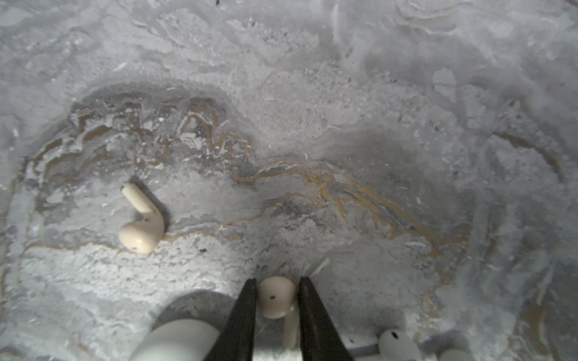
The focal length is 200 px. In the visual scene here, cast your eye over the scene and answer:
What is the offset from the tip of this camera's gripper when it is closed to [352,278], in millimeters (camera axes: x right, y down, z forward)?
(37, -4, 4)

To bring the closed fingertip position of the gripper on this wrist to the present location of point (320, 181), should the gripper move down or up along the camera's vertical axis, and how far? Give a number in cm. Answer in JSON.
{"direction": "up", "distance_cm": 4.8}

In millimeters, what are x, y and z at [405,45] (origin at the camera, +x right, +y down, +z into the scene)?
(64, -61, 102)

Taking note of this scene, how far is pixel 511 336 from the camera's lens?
0.096m

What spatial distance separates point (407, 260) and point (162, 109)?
14.0 cm

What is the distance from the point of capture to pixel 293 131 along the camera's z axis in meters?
0.101

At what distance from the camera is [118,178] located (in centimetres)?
10.1

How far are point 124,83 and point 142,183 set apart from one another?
49 millimetres

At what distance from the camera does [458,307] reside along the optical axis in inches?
3.82

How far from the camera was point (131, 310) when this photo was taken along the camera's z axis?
9.8 centimetres

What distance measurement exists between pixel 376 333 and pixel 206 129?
12.4 centimetres

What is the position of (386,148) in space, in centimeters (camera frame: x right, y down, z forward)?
(5.4, -1.3, 10.0)

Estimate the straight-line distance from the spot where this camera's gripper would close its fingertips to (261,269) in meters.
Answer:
0.011

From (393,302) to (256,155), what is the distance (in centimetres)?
9.5

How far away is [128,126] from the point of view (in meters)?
0.102

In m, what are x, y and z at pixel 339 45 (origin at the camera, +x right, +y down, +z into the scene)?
(0.031, -0.062, 0.102)

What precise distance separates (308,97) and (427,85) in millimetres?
60

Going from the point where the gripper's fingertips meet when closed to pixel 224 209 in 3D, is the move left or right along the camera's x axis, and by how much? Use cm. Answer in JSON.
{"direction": "left", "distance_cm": 2.6}

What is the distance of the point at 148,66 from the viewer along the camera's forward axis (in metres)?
0.103

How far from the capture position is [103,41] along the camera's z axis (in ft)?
0.339

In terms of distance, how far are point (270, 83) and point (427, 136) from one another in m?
0.082

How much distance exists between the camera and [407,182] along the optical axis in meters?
0.099
